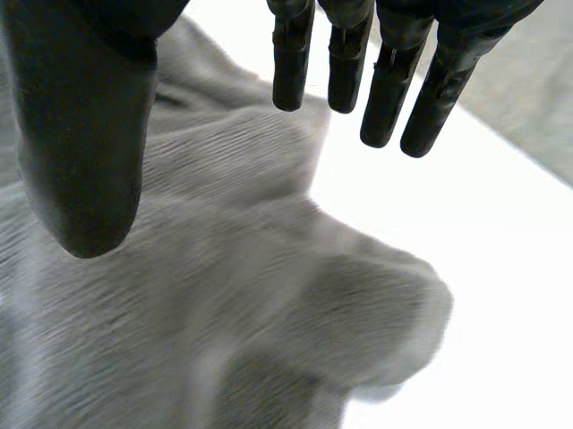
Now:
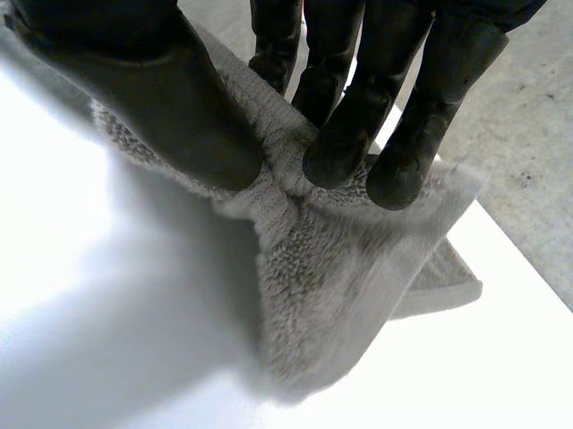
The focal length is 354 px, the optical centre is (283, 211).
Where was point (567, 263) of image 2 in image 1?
out of view
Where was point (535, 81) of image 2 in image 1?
out of view
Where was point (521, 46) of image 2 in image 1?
out of view
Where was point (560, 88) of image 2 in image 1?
out of view
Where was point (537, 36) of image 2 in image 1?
out of view
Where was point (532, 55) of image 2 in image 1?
out of view
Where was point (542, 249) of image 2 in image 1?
out of view
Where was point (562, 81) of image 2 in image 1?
out of view
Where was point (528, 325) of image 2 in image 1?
out of view
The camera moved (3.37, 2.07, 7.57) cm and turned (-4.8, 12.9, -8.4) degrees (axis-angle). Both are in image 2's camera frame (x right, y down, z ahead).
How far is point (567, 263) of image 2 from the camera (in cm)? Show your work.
Match in image 1: out of view, so can't triangulate
Estimated depth ≈ 51.1 cm
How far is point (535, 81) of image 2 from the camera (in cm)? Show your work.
Match in image 1: out of view, so can't triangulate
Estimated depth ≈ 50.9 cm
